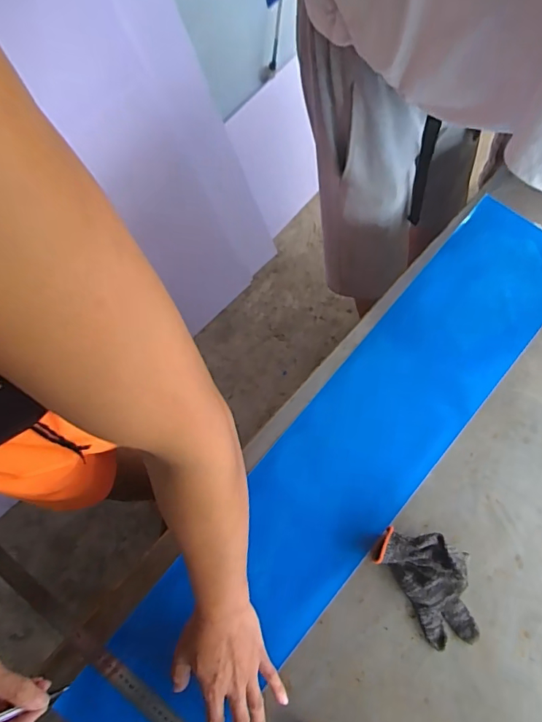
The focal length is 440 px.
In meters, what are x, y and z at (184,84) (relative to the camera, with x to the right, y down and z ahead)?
(-0.183, -0.628, 1.291)

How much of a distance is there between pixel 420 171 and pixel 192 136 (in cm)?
72.9

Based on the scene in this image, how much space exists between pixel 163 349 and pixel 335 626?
1.482 ft

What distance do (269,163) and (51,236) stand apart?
1.458m

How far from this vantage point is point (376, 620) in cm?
50.5

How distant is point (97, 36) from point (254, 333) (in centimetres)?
76.2

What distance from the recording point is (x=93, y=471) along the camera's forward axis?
781 millimetres

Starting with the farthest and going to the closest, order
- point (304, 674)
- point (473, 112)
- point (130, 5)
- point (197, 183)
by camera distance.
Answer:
point (197, 183), point (130, 5), point (473, 112), point (304, 674)

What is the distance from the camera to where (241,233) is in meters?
1.549

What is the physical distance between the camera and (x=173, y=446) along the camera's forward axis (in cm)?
32.0

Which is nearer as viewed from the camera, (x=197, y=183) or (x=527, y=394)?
(x=527, y=394)

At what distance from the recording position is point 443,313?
70.9 cm

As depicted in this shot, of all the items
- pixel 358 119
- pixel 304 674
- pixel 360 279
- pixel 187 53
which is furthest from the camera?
pixel 187 53

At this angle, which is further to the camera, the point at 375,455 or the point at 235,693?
the point at 375,455

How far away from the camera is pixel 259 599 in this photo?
524 mm

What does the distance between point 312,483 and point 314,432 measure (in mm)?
79

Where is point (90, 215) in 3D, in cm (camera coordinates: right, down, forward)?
(-7.5, -5.7, 22.5)

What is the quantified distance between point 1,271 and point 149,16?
3.925 feet

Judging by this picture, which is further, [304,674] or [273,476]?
[273,476]

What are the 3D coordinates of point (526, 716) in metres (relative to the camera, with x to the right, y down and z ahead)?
(0.317, 0.441, 0.424)

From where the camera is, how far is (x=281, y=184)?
160.0 centimetres

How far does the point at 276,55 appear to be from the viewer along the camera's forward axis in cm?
144.6

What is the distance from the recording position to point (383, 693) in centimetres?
46.6
